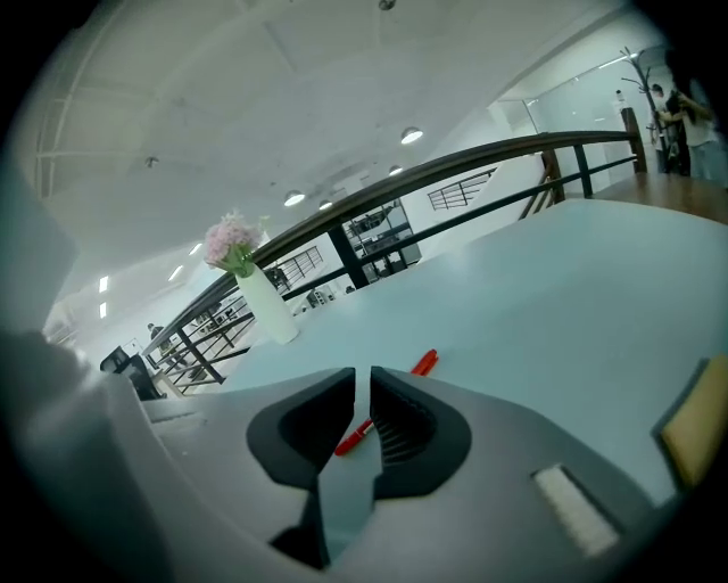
**Taking depth into account, what's the distance between the pen at pixel column 423, row 363 and the point at column 410, row 162? (in metres) Leave out the unit.**
7.13

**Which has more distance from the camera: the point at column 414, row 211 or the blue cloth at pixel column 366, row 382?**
not in frame

